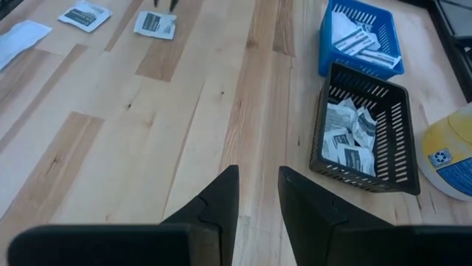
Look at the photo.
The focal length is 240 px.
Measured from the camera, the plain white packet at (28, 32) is 30.5 cm away.
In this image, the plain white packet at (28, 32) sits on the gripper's left.
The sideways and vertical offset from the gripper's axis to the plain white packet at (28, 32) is 27.9 cm to the left and 7.2 cm up.
